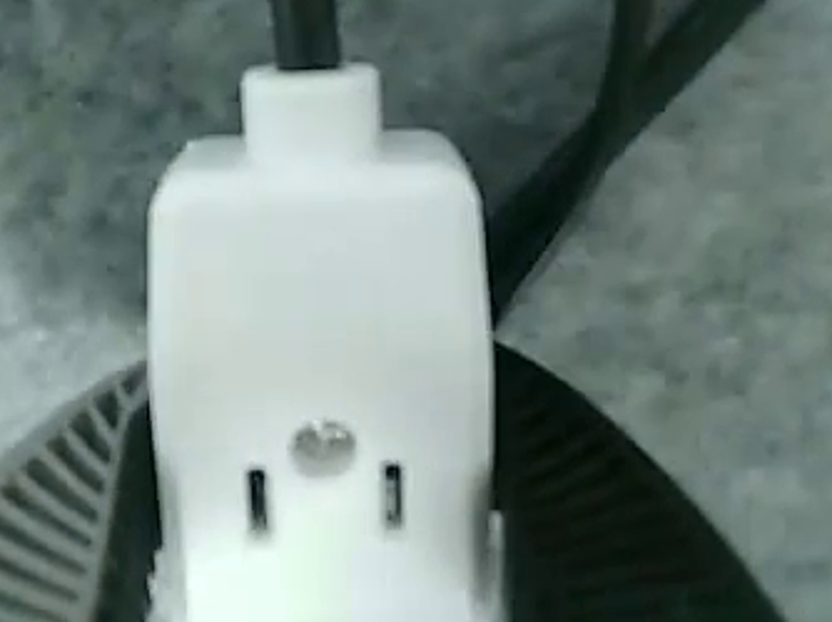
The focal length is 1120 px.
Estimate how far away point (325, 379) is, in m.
0.101
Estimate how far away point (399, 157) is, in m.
0.100
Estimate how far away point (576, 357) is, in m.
0.135
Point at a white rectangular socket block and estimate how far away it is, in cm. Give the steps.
Pixel: (322, 396)
Edges: (150, 373), (491, 373)
Apparent size = 491 - 150 = 341 px
Real size ≈ 3.1 cm
Depth = focal length * real size / apparent size = 1120 * 3.1 / 341 = 10.2 cm
